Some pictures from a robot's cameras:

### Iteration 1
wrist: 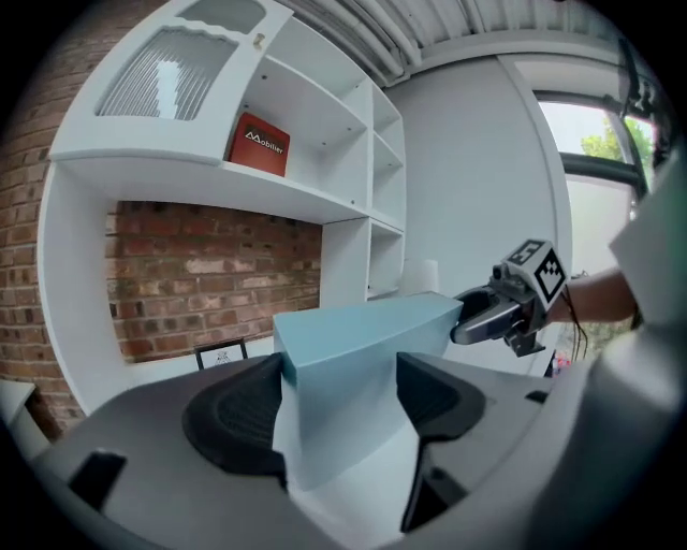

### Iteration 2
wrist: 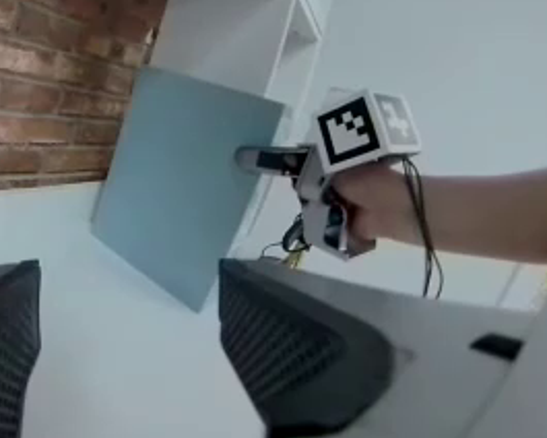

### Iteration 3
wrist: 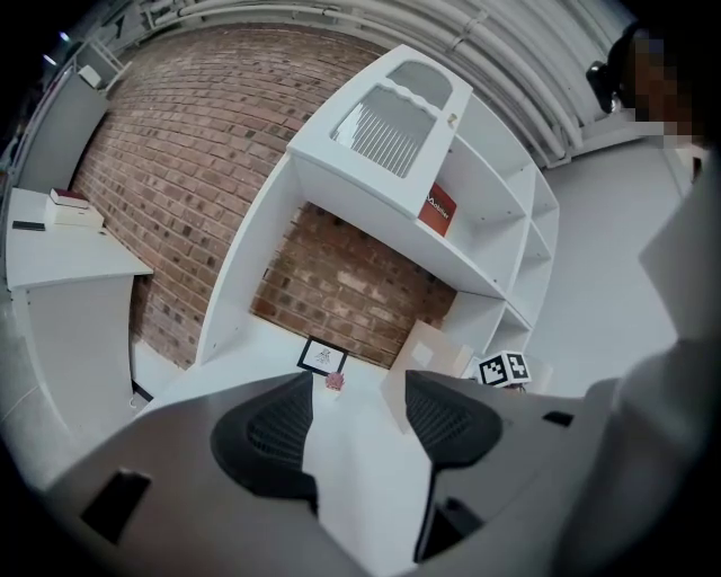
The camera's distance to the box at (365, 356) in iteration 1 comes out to 8.2 cm.
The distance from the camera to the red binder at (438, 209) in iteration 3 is 53.6 cm.
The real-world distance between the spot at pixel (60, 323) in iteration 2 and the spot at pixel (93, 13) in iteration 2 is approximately 48.7 cm.
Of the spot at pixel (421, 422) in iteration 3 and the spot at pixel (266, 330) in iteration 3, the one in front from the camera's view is the spot at pixel (421, 422) in iteration 3.
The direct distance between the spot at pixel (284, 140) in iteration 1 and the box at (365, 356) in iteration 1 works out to 61.5 cm.
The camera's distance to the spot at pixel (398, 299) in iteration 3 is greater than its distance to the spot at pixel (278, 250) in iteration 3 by 11.2 cm.
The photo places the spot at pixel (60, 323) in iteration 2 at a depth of 32.9 cm.
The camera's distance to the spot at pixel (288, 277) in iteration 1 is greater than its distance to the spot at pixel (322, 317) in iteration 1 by 54.1 cm.
